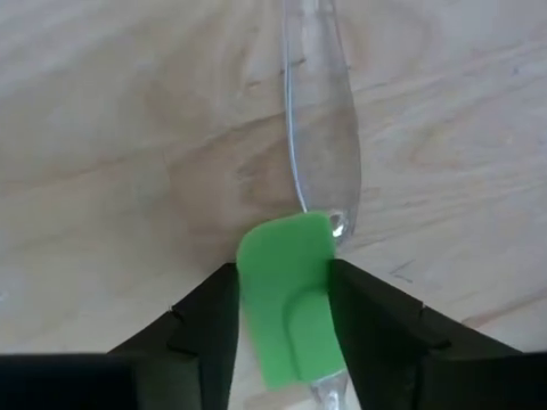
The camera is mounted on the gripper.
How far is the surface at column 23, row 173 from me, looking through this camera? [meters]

About 0.082 m.

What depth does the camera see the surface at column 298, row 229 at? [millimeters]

That's 102 mm.

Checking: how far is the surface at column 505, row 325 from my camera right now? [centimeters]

Its depth is about 15.2 cm.

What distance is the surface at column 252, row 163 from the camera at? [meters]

Around 0.098 m.

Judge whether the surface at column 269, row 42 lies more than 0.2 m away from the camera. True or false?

False.

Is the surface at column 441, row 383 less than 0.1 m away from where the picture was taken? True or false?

True.

